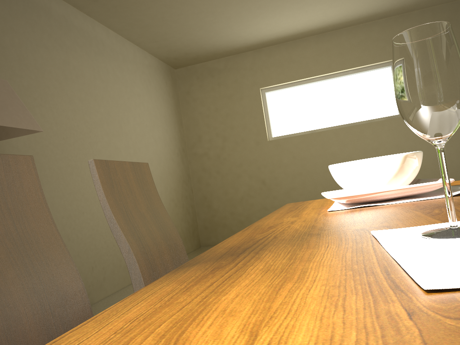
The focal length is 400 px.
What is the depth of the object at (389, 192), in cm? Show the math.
Edge pixels: (326, 198), (442, 186)
Real span ~ 30.3 cm
Span in the image = sqrt((442 - 326)**2 + (198 - 186)**2) = 117 px
Distance = focal length * real span / span in the image = 400 * 30.3 / 117 = 103.6 cm
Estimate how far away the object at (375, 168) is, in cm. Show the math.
Edge pixels: (331, 174), (421, 162)
Real span ~ 23.9 cm
Span in the image = sqrt((421 - 331)**2 + (174 - 162)**2) = 91 px
Distance = focal length * real span / span in the image = 400 * 23.9 / 91 = 105.1 cm
